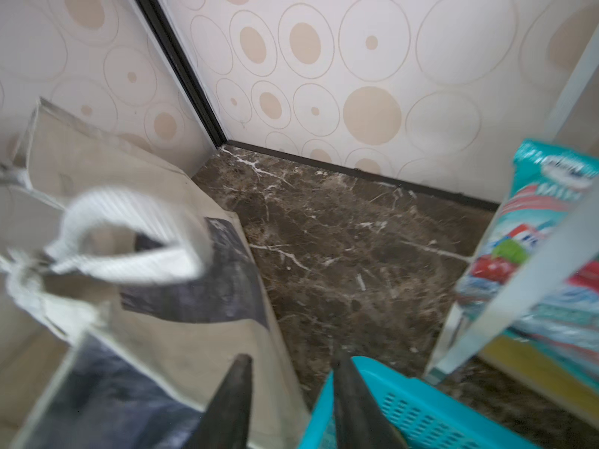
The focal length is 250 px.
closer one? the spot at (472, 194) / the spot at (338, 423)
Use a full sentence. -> Of the spot at (472, 194) and the spot at (338, 423), the camera is closer to the spot at (338, 423).
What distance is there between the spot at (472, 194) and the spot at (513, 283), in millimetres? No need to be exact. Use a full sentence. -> The 3D distance between the spot at (472, 194) and the spot at (513, 283) comes to 408 mm.
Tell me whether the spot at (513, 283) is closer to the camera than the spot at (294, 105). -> Yes
